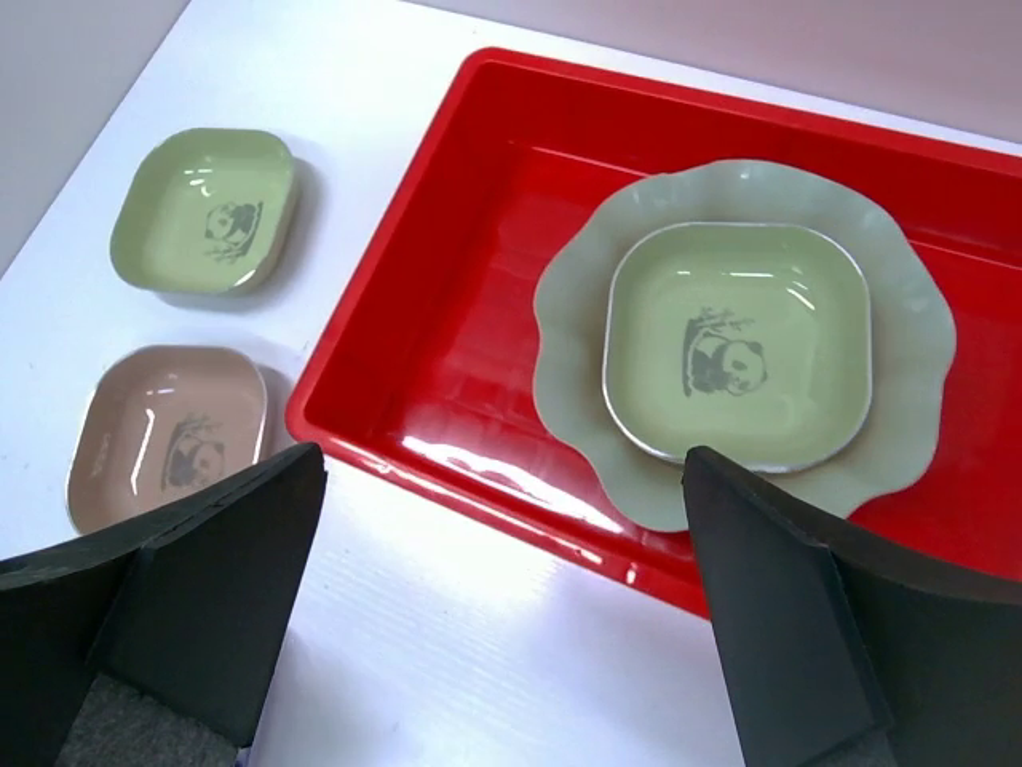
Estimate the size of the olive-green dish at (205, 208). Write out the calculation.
Actual size ≈ 13.6 cm
Edge pixels: (200, 293), (208, 128)
Size in the image = √((208 − 200)² + (293 − 128)²) = 165 px
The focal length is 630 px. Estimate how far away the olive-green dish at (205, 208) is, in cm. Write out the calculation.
Distance = focal length × actual size / size in the image = 630 × 13.6 / 165 = 51.9 cm
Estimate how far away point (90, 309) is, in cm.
51.5
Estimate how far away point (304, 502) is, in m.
0.14
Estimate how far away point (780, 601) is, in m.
0.09
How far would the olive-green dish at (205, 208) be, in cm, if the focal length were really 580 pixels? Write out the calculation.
Distance = focal length × actual size / size in the image = 580 × 13.6 / 165 = 47.8 cm
